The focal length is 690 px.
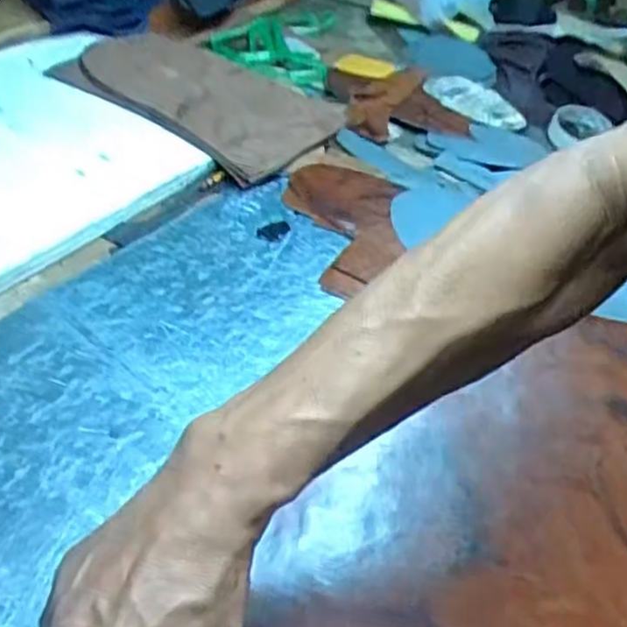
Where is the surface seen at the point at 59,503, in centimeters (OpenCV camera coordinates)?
(-15.5, 11.6, 42.0)

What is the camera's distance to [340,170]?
2.481 ft

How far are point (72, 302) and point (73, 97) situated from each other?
283 millimetres

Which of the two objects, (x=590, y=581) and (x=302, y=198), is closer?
(x=590, y=581)

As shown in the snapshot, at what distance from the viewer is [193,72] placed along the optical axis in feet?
2.70

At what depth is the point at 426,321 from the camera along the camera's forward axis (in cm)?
30.4

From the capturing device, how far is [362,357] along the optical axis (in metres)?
0.30

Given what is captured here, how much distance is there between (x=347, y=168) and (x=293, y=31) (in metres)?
0.45

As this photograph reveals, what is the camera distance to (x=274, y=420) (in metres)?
0.29

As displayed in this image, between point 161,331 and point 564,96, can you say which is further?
point 564,96

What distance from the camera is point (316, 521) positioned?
1.392 ft

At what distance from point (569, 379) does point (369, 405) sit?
0.985 feet

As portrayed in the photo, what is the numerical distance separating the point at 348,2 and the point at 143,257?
2.653 ft

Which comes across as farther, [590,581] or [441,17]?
[441,17]

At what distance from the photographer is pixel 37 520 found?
1.342 feet

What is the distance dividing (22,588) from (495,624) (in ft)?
0.87

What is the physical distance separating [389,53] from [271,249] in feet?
2.02

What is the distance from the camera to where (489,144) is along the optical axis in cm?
87.6

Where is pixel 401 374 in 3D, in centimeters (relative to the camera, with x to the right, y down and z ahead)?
(3.8, 2.7, 30.0)

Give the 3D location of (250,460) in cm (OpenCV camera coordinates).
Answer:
(-2.6, 6.2, 28.9)

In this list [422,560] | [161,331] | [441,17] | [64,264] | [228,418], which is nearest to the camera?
[228,418]

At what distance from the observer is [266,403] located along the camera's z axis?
0.30 meters

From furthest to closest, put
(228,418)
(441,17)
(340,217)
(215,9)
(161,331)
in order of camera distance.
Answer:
(441,17) → (215,9) → (340,217) → (161,331) → (228,418)
